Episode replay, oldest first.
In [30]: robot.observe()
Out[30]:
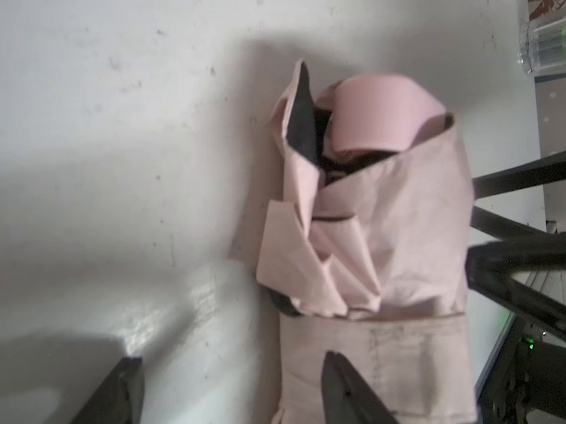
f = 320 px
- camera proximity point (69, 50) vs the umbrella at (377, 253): point (69, 50)
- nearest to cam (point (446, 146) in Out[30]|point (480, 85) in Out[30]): point (446, 146) in Out[30]
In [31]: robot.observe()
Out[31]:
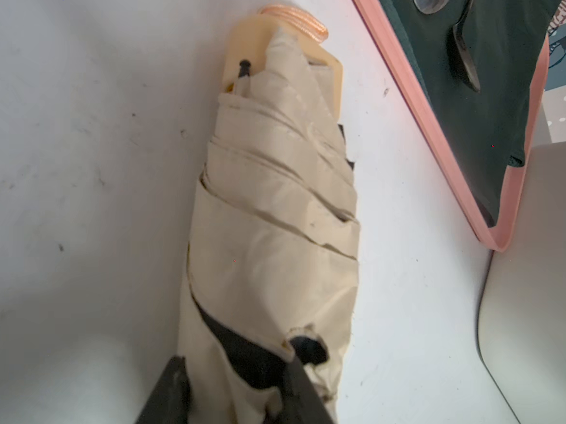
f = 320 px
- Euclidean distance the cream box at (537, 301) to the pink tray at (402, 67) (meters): 0.22
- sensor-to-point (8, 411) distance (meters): 0.08
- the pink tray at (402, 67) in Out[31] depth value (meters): 0.19
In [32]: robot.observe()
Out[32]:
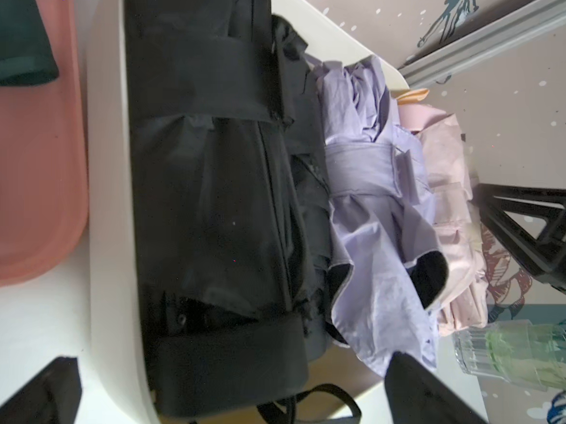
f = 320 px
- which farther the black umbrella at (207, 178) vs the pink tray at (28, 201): pink tray
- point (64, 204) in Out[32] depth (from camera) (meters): 0.15
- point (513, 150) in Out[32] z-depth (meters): 0.62
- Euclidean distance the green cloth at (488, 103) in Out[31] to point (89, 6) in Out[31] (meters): 0.31
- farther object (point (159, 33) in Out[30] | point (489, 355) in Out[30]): point (489, 355) in Out[30]
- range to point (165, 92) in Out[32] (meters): 0.11
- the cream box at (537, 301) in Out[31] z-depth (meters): 0.30
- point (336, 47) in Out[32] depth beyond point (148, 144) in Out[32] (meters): 0.18
